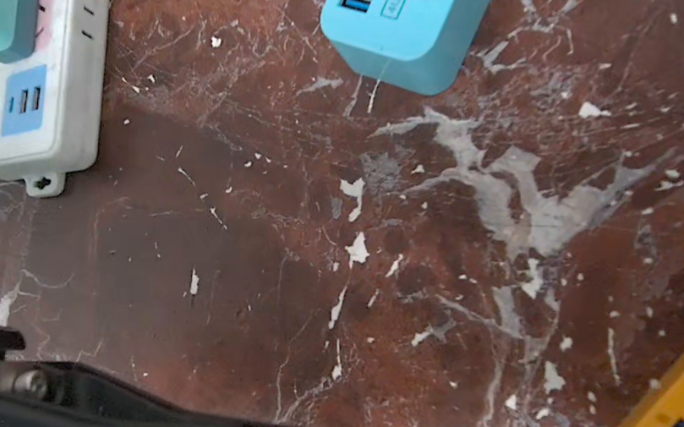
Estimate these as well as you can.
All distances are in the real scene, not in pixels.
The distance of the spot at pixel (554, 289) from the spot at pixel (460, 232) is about 3.7 centimeters.
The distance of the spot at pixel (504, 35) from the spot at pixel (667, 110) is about 6.1 centimeters.
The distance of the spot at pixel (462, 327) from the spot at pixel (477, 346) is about 0.8 centimeters.
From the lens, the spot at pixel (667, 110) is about 20.6 centimeters away.
